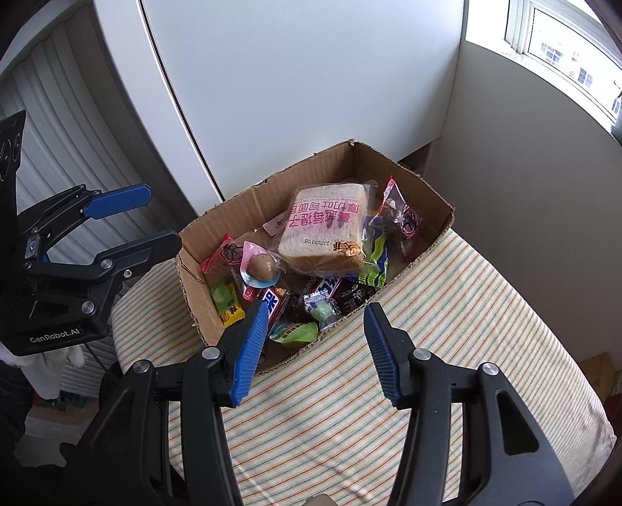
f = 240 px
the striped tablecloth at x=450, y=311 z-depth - 21.9 cm
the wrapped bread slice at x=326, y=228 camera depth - 22.0 cm
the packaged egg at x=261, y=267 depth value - 22.3 cm
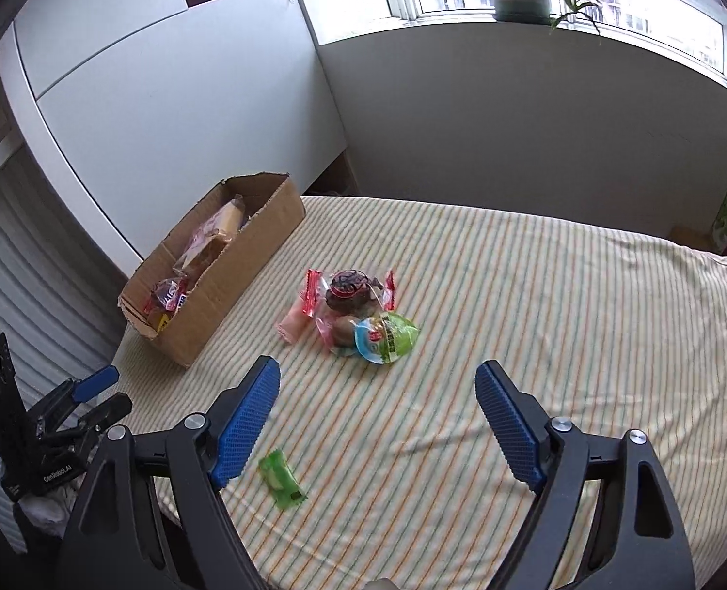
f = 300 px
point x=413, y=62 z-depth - 50.8 cm
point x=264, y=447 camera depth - 20.5 cm
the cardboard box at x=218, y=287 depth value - 28.3 cm
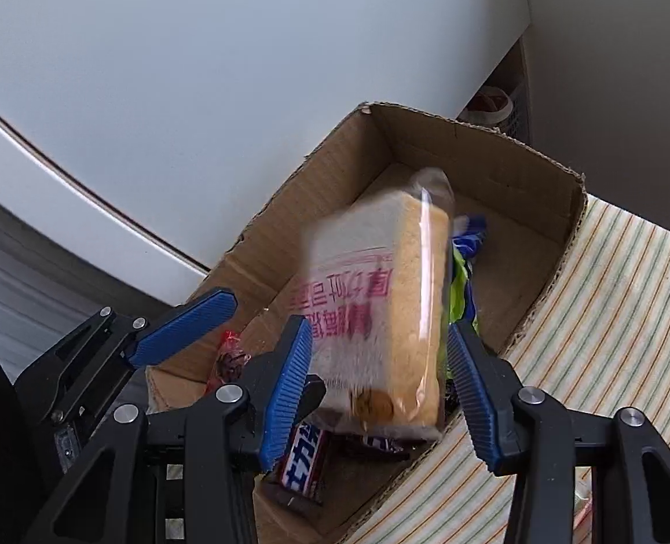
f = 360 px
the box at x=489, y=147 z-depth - 17.1 cm
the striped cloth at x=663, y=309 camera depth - 13.5 cm
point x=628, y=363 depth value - 13.8 cm
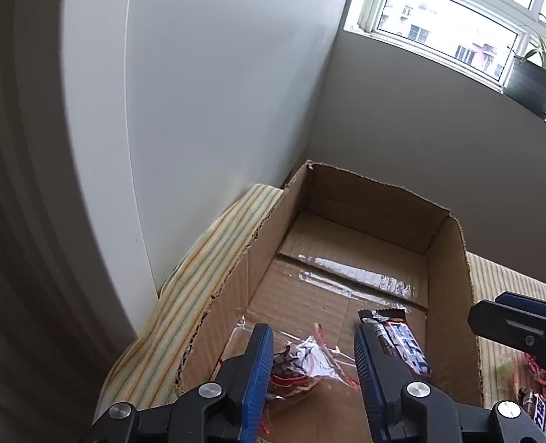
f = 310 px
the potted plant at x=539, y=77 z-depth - 44.5 cm
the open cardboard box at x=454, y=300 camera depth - 21.2 cm
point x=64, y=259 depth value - 14.8 cm
